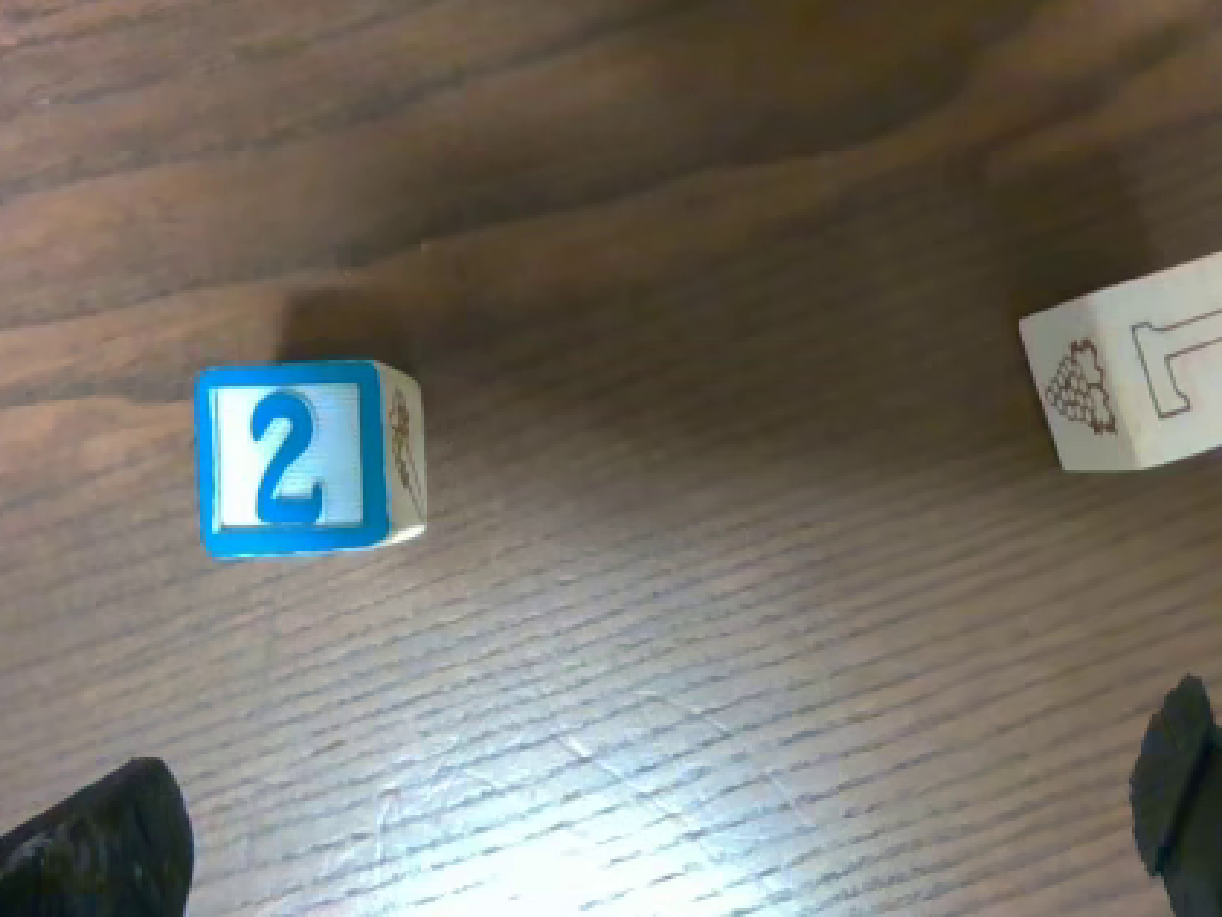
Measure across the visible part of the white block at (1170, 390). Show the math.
Real size ~ 2.9 cm
Opposite edges: (1136, 283), (1191, 454)
Size in pixels = sqrt((1191 - 1136)**2 + (454 - 283)**2) = 180 px
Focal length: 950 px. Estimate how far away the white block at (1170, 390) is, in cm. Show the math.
Distance from the camera = focal length * real size / size in pixels = 950 * 2.9 / 180 = 15.3 cm
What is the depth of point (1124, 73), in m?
0.18
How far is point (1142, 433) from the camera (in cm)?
15.3
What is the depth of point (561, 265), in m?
0.18
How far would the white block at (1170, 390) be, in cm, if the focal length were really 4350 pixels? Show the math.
Distance from the camera = focal length * real size / size in pixels = 4350 * 2.9 / 180 = 70.1 cm
